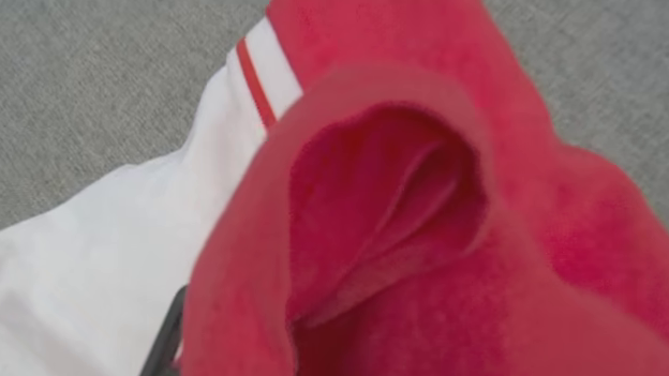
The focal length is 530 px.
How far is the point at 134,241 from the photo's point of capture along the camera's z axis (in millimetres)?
129

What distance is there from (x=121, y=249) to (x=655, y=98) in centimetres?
12.7

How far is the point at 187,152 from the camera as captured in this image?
13.5 cm

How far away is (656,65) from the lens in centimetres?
13.7

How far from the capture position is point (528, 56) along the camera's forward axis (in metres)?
0.142

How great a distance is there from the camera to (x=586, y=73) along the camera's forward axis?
0.139 m

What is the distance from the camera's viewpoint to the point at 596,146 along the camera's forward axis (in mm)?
133

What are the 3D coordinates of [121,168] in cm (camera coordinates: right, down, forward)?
(-6.2, -0.6, 14.8)

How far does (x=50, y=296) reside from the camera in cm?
12.3

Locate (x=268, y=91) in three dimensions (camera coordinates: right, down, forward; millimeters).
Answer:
(-17, -24, 137)

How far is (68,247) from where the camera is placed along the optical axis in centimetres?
13.0

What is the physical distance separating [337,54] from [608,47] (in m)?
0.060

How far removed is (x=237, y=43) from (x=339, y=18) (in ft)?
0.129

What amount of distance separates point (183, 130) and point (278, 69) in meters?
0.037

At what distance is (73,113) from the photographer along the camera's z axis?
0.546ft

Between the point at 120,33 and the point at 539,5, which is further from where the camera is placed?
the point at 120,33

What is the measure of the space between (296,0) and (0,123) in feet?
0.389

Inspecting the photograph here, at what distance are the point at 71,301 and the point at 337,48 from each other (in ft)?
0.298

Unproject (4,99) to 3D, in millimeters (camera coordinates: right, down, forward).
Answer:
(-120, -35, 177)
